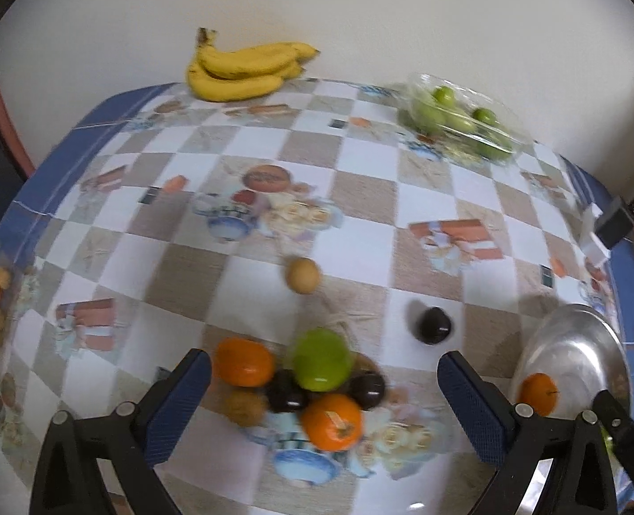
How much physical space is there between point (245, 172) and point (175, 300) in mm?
153

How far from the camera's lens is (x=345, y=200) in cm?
25.9

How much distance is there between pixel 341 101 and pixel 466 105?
0.206m

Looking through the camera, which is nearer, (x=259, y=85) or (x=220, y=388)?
(x=220, y=388)

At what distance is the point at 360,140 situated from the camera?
12.27 inches

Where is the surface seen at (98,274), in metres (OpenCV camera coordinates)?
(-0.222, 0.014, 0.211)

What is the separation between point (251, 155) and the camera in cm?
29.2

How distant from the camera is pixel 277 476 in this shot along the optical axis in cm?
13.8

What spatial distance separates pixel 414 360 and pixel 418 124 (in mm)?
302

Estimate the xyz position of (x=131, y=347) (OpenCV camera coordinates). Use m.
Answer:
(-0.154, 0.072, 0.178)

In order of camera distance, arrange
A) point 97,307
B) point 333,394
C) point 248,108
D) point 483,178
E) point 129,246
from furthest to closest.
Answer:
point 248,108 > point 483,178 > point 129,246 > point 97,307 > point 333,394

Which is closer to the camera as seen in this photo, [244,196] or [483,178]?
[244,196]

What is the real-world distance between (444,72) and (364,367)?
47.2 cm

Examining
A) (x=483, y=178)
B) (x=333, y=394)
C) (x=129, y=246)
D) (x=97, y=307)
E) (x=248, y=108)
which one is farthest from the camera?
(x=248, y=108)

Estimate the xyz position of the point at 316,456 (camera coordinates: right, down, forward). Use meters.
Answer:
(-0.001, 0.131, 0.146)

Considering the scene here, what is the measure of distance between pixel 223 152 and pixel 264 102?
0.137 meters

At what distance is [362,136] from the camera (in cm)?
31.7

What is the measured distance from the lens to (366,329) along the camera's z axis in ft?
0.642

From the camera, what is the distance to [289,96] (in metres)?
0.379

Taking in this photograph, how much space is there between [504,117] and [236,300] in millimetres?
475

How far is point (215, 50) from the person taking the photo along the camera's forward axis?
33.4 cm

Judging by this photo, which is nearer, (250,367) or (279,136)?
(250,367)

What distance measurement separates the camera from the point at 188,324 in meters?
0.192
